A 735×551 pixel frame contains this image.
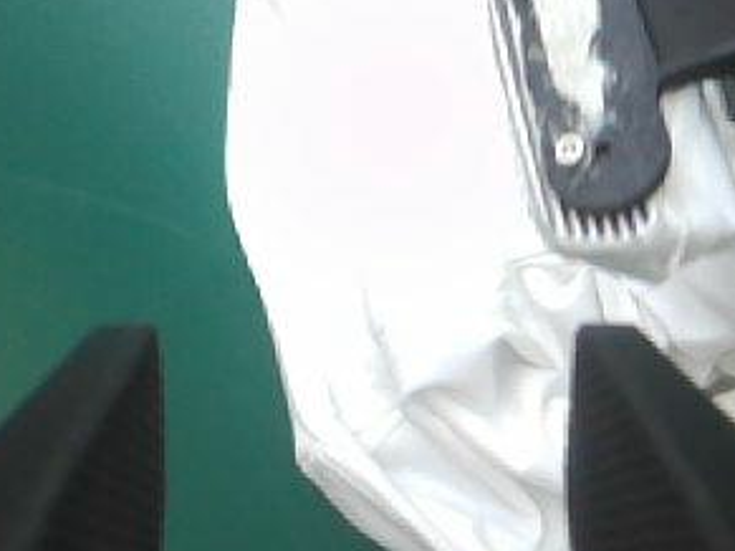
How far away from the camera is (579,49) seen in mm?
243

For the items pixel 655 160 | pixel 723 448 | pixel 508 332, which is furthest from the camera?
pixel 508 332

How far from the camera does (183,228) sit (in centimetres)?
43.6

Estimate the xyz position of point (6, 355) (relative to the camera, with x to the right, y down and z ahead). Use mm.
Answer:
(-127, 27, 451)

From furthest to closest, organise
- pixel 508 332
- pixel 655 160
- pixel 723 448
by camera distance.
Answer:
pixel 508 332, pixel 655 160, pixel 723 448

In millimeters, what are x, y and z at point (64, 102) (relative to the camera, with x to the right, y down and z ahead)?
(-112, -64, 459)

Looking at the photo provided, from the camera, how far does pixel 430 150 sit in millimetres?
407

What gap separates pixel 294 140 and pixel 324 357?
7.7 centimetres

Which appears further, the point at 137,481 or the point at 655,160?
the point at 655,160

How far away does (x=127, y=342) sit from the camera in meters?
0.112

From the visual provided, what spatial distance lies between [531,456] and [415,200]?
3.40 inches

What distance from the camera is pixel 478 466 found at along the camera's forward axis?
387 mm

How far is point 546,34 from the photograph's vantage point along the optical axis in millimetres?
246

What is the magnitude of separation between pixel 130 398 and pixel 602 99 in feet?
0.509

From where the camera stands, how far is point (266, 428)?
16.54 inches

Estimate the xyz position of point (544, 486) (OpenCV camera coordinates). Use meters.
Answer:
(0.052, 0.061, 0.383)

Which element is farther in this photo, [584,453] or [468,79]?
[468,79]

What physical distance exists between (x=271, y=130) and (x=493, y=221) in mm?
85

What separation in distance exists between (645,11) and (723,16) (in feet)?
0.048

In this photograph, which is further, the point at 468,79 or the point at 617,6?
the point at 468,79

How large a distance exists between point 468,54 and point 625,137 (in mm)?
177

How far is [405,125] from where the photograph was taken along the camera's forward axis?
41.1 cm

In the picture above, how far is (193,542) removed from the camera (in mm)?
423
